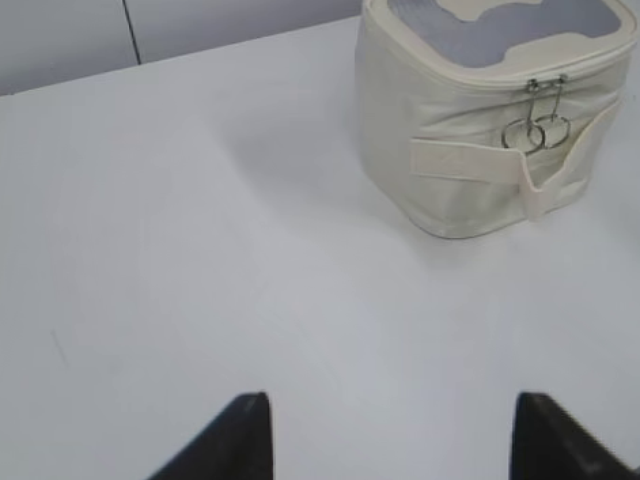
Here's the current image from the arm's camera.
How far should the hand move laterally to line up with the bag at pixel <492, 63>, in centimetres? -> 6.7 centimetres to the right
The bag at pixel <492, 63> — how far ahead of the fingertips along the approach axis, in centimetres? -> roughly 33.4 centimetres
